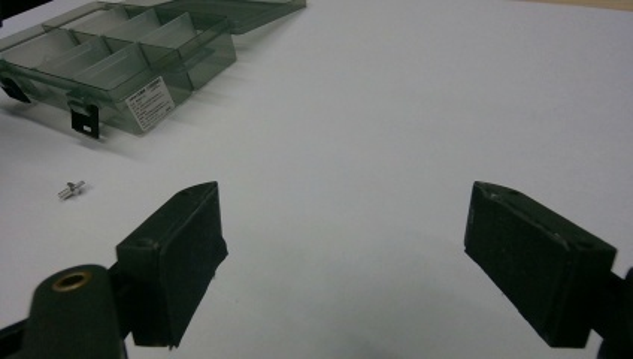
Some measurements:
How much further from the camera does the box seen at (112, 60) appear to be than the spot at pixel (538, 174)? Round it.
7 centimetres
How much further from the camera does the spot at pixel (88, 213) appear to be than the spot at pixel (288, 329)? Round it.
6 centimetres
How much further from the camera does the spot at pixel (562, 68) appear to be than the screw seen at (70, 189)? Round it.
5 centimetres
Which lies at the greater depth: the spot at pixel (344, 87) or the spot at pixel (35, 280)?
the spot at pixel (344, 87)
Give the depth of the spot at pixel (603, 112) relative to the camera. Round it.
22 centimetres
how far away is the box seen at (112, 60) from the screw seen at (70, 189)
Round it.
11 centimetres
